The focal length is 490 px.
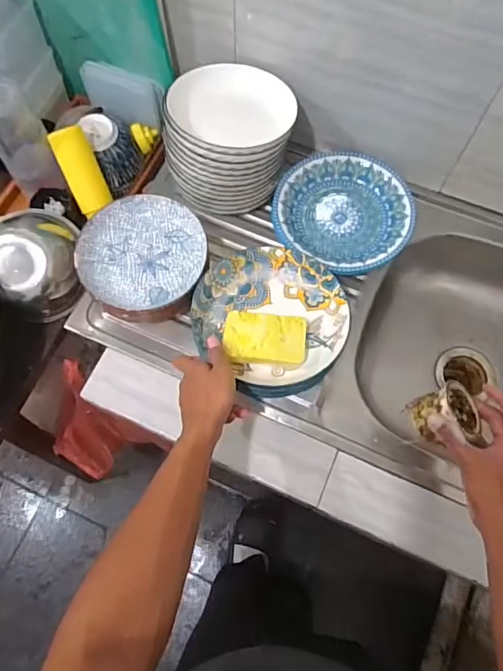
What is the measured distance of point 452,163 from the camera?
793 millimetres

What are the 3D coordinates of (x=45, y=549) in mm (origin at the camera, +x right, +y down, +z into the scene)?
(-596, 615, 1400)

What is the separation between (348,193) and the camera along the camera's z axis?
84.9 centimetres

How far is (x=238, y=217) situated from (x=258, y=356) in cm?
28.9

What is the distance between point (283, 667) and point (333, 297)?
1.544ft

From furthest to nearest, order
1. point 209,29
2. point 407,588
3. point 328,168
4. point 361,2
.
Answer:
point 407,588, point 328,168, point 209,29, point 361,2

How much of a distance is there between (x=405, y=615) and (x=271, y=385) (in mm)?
940

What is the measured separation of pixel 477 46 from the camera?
2.056 feet

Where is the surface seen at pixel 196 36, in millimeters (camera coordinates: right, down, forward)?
(-88, -474, 775)

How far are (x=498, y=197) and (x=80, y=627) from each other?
0.867 m

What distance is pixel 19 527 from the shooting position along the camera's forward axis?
1407mm

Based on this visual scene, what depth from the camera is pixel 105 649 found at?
0.370m

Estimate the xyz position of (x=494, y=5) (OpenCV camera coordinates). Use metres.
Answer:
(0.283, -0.385, 0.579)

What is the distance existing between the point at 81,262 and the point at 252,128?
34.0cm

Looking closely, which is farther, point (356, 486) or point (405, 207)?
point (405, 207)

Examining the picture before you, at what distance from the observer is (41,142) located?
0.787 m

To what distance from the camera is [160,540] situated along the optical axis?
45.0 cm

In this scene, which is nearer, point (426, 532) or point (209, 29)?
point (426, 532)

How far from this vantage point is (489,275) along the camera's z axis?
0.918m

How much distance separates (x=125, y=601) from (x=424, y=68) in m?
0.743

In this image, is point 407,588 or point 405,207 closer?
point 405,207

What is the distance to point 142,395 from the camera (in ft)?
2.459

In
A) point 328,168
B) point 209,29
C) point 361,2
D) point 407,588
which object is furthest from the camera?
point 407,588
